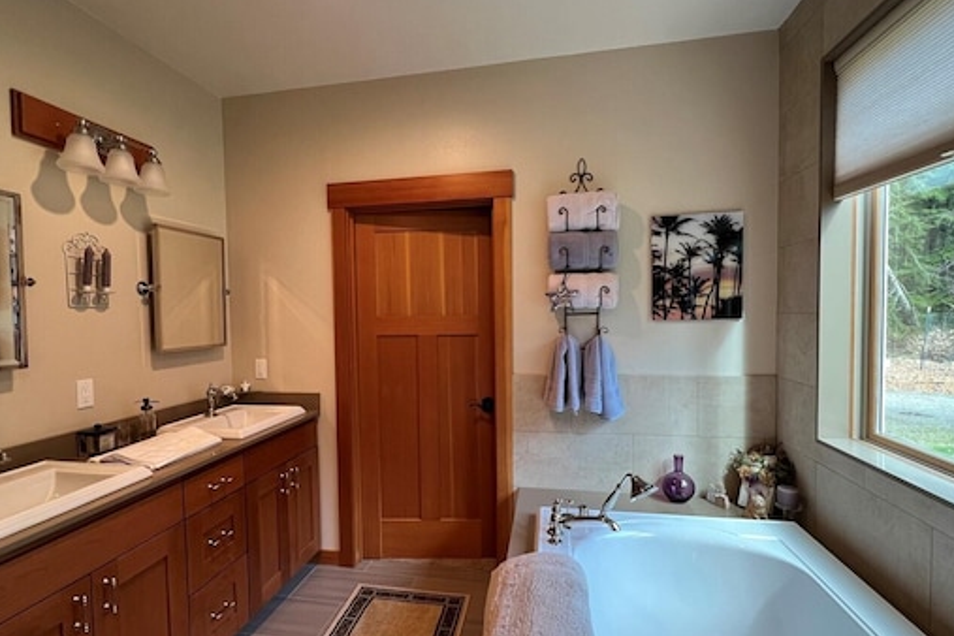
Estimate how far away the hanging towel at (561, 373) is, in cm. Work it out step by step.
Opposite edges: (563, 332), (563, 413)
True size ≈ 38.5 cm
Size in the image = 413 − 332 = 81 px
Focal length ≈ 480 px
Depth = focal length × true size ÷ size in the image = 480 × 38.5 ÷ 81 = 228.1 cm
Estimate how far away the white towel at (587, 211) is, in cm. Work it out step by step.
Opposite edges: (546, 213), (619, 211)
True size ≈ 34.0 cm
Size in the image = √((619 − 546)² + (213 − 211)²) = 73 px
Depth = focal length × true size ÷ size in the image = 480 × 34.0 ÷ 73 = 223.6 cm
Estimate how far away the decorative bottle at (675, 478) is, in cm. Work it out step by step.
Opposite edges: (677, 454), (677, 504)
True size ≈ 23.0 cm
Size in the image = 504 − 454 = 50 px
Depth = focal length × true size ÷ size in the image = 480 × 23.0 ÷ 50 = 220.8 cm
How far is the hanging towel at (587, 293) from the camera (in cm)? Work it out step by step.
Opposite edges: (546, 291), (619, 291)
True size ≈ 34.6 cm
Size in the image = 619 − 546 = 73 px
Depth = focal length × true size ÷ size in the image = 480 × 34.6 ÷ 73 = 227.5 cm
